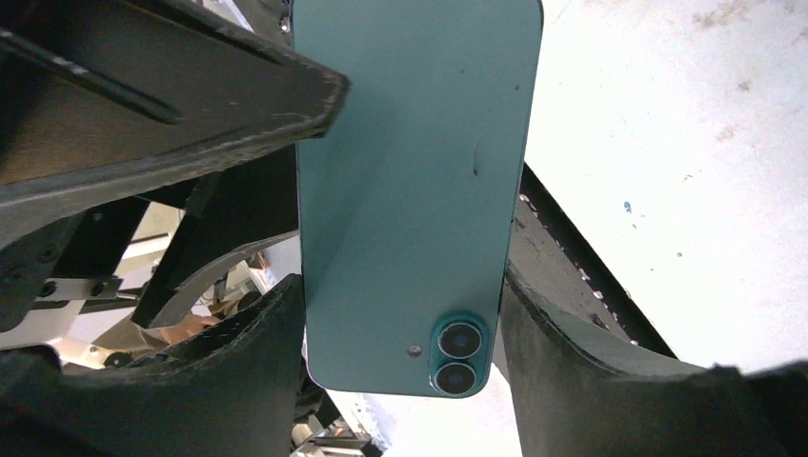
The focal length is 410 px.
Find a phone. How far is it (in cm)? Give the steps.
Location: (411, 171)
Edge pixels: (299, 198), (515, 198)
Apparent span = 515 − 299 = 216 px
Physical span ≈ 6.8 cm
Depth = focal length × physical span ÷ apparent span = 410 × 6.8 ÷ 216 = 12.9 cm
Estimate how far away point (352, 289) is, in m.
0.143
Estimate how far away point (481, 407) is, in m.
0.362
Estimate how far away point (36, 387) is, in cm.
4.1
